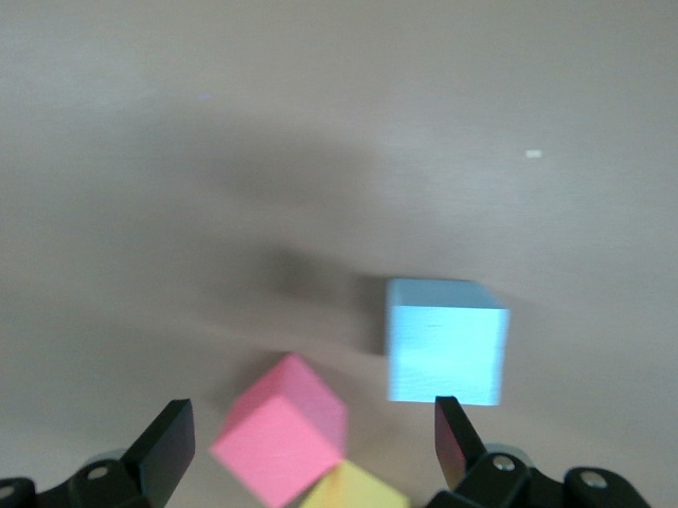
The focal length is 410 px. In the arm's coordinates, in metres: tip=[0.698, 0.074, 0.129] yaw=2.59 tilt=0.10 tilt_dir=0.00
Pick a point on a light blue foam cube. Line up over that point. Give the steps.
Light blue foam cube: pixel (446, 327)
Going straight down, the gripper lands at: (340, 309)
Error right in the image: about 0.064 m
Error up in the image: about 0.008 m (measured parallel to the ground, though from here the point appears below the landing spot)
Image right, in the arm's axes = (cos(yaw), sin(yaw)) = (cos(2.59), sin(2.59)) = (-0.852, 0.524)
Image up, in the arm's axes = (-sin(yaw), cos(yaw)) = (-0.524, -0.852)
Move = error right * image right + error up * image up = 0.064 * (-0.852, 0.524) + 0.008 * (-0.524, -0.852) = (-0.059, 0.027) m
New position = tip + move = (0.698, 0.074) + (-0.059, 0.027) = (0.639, 0.101) m
Distance to move = sqrt((-0.059)^2 + 0.027^2) = 0.065 m
Lined up before the move (within 0.02 m)? 0.065 >= 0.02, so no
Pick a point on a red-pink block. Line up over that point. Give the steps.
Red-pink block: pixel (281, 438)
Going straight down, the gripper lands at: (340, 309)
Error right in the image: about -0.033 m
Error up in the image: about -0.065 m
Image right, in the arm's axes = (cos(yaw), sin(yaw)) = (cos(2.59), sin(2.59)) = (-0.852, 0.524)
Image up, in the arm's axes = (-sin(yaw), cos(yaw)) = (-0.524, -0.852)
Move = error right * image right + error up * image up = -0.033 * (-0.852, 0.524) + (-0.065) * (-0.524, -0.852) = (0.062, 0.038) m
New position = tip + move = (0.698, 0.074) + (0.062, 0.038) = (0.760, 0.112) m
Distance to move = sqrt(0.062^2 + 0.038^2) = 0.073 m
Lined up before the move (within 0.02 m)? 0.073 >= 0.02, so no
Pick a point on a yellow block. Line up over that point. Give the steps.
Yellow block: pixel (346, 487)
Going straight down, the gripper lands at: (340, 309)
Error right in the image: about 0.004 m
Error up in the image: about -0.133 m
Image right, in the arm's axes = (cos(yaw), sin(yaw)) = (cos(2.59), sin(2.59)) = (-0.852, 0.524)
Image up, in the arm's axes = (-sin(yaw), cos(yaw)) = (-0.524, -0.852)
Move = error right * image right + error up * image up = 0.004 * (-0.852, 0.524) + (-0.133) * (-0.524, -0.852) = (0.066, 0.115) m
New position = tip + move = (0.698, 0.074) + (0.066, 0.115) = (0.764, 0.189) m
Distance to move = sqrt(0.066^2 + 0.115^2) = 0.133 m
Lined up before the move (within 0.02 m)? 0.133 >= 0.02, so no
